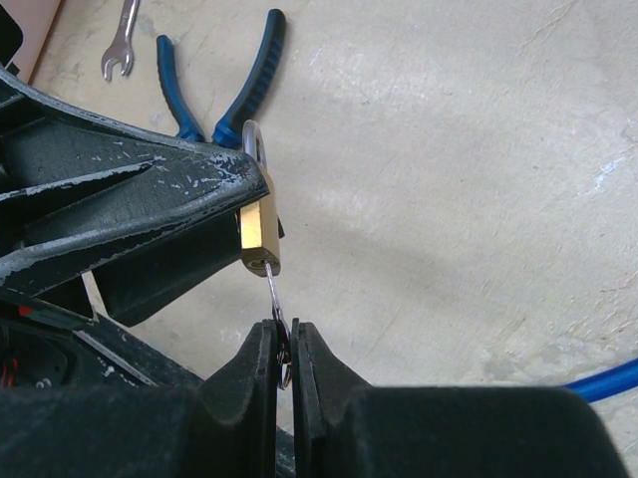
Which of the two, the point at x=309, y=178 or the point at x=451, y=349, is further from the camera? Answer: the point at x=309, y=178
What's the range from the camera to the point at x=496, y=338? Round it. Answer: 10 inches
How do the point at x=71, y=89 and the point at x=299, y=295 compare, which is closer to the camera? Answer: the point at x=299, y=295
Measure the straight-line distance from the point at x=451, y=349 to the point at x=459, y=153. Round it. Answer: 5 inches
